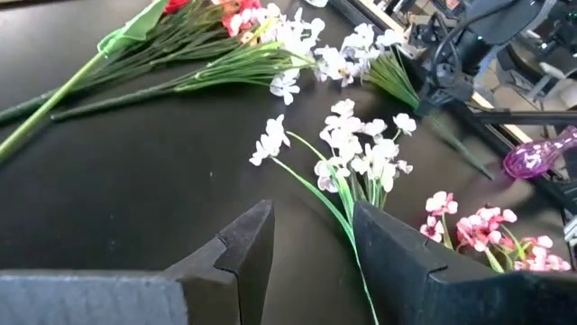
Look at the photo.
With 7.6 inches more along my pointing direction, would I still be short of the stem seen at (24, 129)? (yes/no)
no
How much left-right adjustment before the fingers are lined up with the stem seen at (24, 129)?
Looks like 20.0 centimetres to the left.
